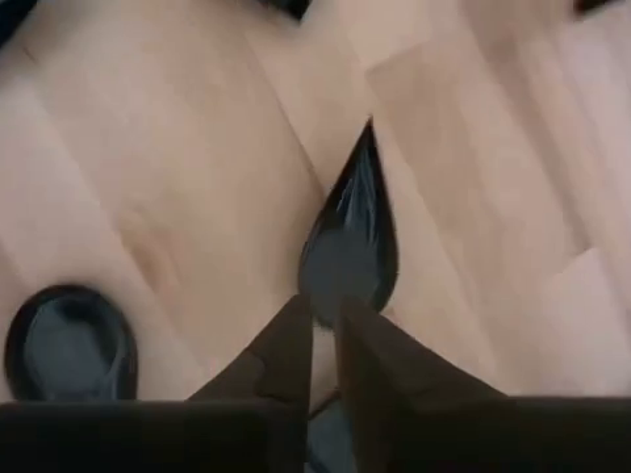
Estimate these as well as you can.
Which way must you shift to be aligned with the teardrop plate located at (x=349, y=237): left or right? right
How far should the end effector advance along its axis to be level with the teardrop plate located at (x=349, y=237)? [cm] 8.9 cm
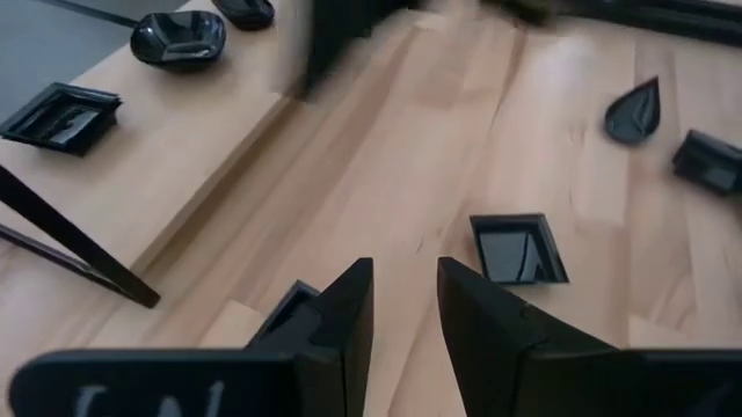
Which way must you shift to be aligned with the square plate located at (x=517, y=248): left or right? right
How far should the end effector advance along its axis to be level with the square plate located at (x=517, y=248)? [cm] 17.5 cm
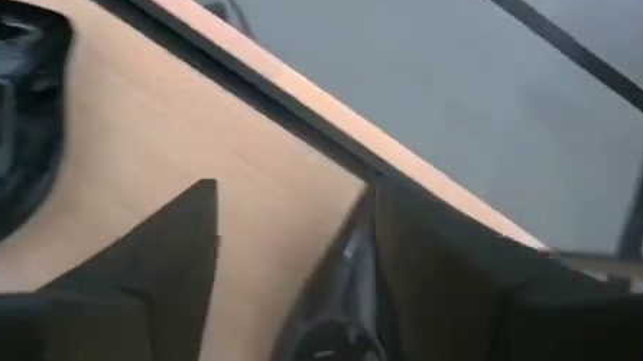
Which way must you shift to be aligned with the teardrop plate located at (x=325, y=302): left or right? right
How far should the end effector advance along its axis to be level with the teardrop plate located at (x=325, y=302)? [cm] 3.0 cm
